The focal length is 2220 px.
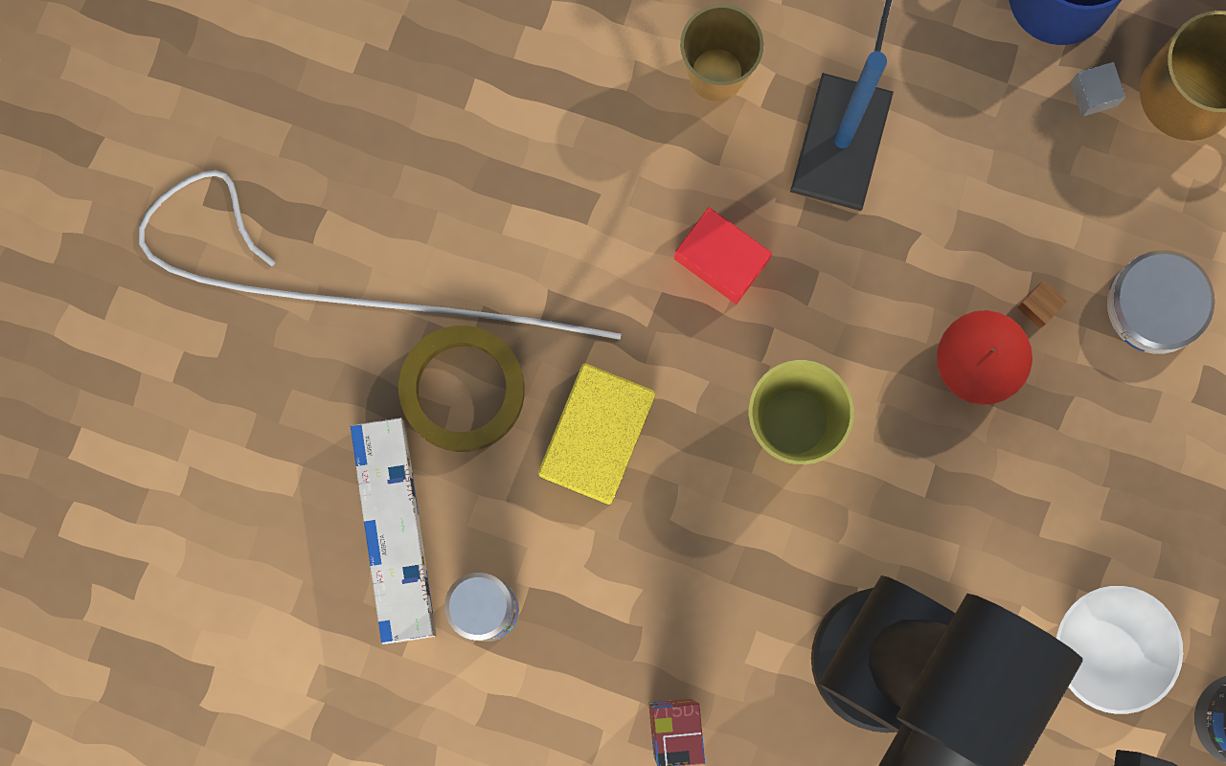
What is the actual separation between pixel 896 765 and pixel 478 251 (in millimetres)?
600

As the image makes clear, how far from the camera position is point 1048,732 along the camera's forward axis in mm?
1853

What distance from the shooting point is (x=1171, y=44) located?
5.983 ft

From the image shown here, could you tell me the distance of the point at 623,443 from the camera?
1858mm

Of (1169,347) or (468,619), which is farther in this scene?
(1169,347)

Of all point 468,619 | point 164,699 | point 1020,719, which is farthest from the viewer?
point 164,699

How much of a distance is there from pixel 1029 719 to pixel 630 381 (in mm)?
514

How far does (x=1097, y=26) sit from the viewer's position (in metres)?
1.892

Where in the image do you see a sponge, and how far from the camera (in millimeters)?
(597, 434), 1859 millimeters

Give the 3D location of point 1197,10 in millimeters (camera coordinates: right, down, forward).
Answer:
(509, -325, 1930)

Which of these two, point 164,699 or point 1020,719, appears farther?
point 164,699

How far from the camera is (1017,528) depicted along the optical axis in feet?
6.150

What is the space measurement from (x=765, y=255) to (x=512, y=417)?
9.96 inches

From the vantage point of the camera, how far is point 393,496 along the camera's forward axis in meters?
1.840

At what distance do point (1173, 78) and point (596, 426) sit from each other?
21.88 inches

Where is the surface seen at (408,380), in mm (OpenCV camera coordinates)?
(-172, -2, 1867)

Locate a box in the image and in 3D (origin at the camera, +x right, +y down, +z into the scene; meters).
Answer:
(722, 256), at (0.092, -0.107, 1.864)

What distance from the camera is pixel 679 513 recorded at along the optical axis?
187.7 centimetres

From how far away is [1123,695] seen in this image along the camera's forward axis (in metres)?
1.845
